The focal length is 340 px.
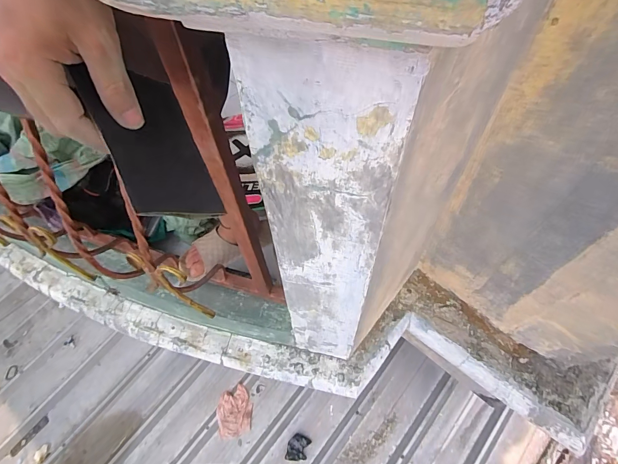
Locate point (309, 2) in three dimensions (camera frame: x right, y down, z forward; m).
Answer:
(0.000, -0.107, 0.160)

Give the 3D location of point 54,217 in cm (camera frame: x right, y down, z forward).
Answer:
(-66.2, -3.8, 89.7)

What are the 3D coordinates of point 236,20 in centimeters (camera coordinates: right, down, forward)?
(-3.9, -11.3, 18.3)

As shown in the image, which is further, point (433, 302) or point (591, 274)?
point (433, 302)

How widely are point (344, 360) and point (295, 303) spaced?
36.3 centimetres

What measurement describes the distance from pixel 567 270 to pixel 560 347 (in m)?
0.306

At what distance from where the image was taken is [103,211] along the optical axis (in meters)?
0.964

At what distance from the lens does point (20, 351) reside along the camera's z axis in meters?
2.049

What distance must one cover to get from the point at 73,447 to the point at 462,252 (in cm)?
216.1

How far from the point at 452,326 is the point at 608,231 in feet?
1.680

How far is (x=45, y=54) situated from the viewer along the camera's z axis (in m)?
0.205

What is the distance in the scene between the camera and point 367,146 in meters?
0.286

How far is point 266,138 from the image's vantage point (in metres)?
0.308

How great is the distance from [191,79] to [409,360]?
1.821 m

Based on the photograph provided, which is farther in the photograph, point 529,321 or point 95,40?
point 529,321

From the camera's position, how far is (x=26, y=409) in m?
1.940

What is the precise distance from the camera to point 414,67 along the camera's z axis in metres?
0.221

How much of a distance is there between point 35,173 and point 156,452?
1.603 meters

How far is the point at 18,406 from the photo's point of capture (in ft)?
6.411

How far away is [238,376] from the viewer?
72.51 inches

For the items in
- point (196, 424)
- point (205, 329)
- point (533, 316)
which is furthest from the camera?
point (196, 424)

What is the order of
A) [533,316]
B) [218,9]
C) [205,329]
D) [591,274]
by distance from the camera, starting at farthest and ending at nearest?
[205,329]
[533,316]
[591,274]
[218,9]
